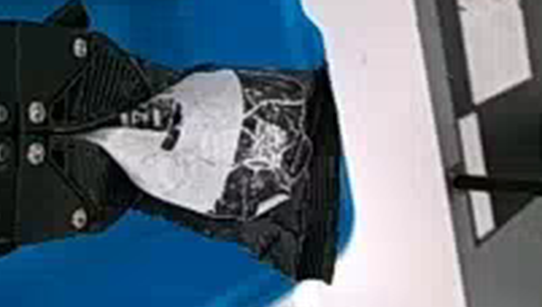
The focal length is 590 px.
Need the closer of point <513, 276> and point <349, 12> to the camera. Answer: point <349, 12>
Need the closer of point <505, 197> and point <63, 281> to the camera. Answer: point <63, 281>
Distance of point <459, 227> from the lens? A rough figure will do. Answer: roughly 1.8 metres
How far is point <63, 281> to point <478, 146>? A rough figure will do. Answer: roughly 1.8 metres
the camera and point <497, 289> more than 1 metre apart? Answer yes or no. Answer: yes
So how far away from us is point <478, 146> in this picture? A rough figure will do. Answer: roughly 1.9 metres
